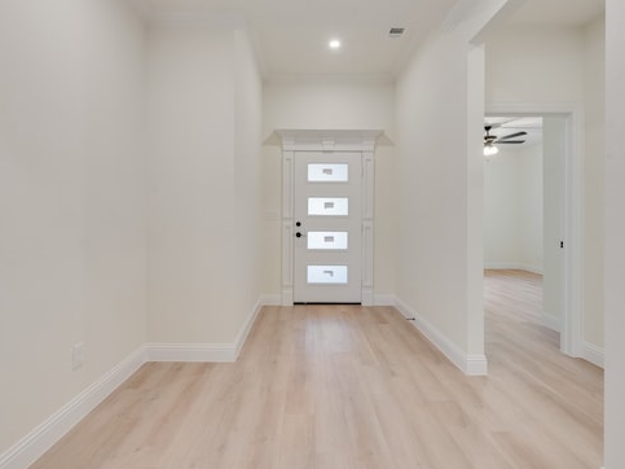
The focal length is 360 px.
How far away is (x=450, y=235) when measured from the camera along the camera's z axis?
3.00 metres

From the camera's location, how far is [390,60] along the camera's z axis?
4106 mm

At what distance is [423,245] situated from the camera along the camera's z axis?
3.69 metres

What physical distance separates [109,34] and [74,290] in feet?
5.55

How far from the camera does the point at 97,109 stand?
2230 mm

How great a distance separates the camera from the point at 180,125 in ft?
9.55

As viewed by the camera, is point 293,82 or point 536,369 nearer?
point 536,369

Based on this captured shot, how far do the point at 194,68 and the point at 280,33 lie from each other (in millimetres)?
1007

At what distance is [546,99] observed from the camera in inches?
125

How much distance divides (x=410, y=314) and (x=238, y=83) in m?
3.05

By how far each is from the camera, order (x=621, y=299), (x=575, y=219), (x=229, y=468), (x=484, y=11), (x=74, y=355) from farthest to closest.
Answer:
(x=575, y=219)
(x=484, y=11)
(x=74, y=355)
(x=229, y=468)
(x=621, y=299)

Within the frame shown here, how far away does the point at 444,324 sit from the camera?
3.19m

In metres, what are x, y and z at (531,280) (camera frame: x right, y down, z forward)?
(4.17, 0.87, 6.98)

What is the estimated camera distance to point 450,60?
9.74 feet

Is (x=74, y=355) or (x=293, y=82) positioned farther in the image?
(x=293, y=82)

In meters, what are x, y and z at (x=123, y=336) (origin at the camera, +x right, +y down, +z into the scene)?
(-1.38, 0.74, 2.62)

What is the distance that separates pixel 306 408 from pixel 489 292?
184 inches

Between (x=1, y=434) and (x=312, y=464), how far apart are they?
1.37m

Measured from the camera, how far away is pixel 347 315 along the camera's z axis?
14.4ft

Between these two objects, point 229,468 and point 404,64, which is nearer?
point 229,468

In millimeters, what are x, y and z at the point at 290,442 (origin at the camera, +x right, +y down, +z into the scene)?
(-116, 1077, 1907)

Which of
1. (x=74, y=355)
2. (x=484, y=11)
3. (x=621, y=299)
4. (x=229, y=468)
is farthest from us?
(x=484, y=11)

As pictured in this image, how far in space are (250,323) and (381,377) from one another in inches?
63.5
